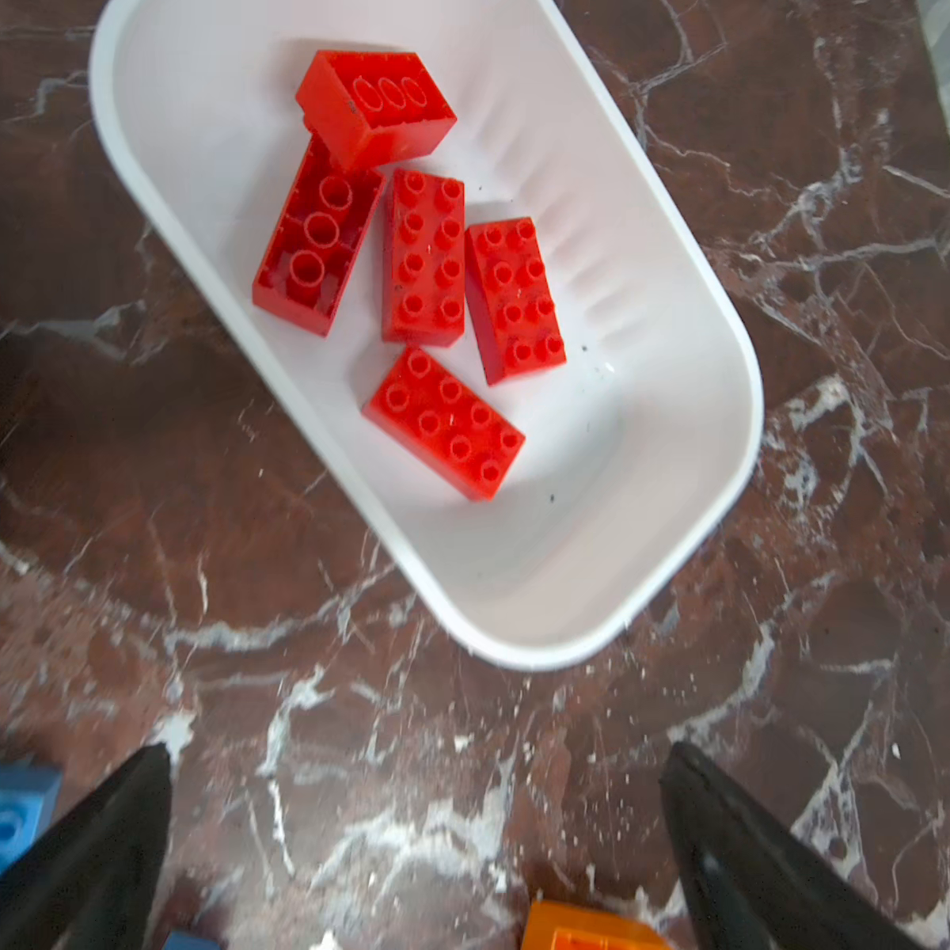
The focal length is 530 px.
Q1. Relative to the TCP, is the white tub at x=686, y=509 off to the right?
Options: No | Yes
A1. Yes

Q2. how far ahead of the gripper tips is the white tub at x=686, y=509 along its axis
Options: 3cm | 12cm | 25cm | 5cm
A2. 12cm

